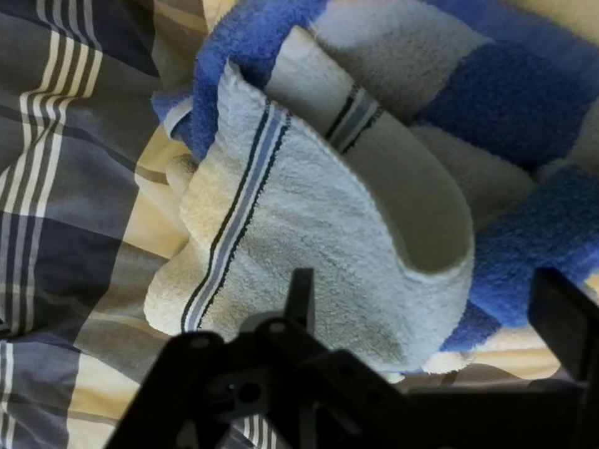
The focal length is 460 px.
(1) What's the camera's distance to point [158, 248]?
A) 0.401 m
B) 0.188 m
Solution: A)
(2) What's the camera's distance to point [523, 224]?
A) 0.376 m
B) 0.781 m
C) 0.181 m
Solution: C)
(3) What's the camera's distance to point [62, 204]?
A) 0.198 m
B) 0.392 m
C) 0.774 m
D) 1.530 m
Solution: B)
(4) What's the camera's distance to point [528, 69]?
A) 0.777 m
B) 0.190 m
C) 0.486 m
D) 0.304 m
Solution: B)
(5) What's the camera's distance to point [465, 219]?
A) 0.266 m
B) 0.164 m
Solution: B)
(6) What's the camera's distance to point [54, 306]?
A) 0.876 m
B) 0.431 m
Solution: B)
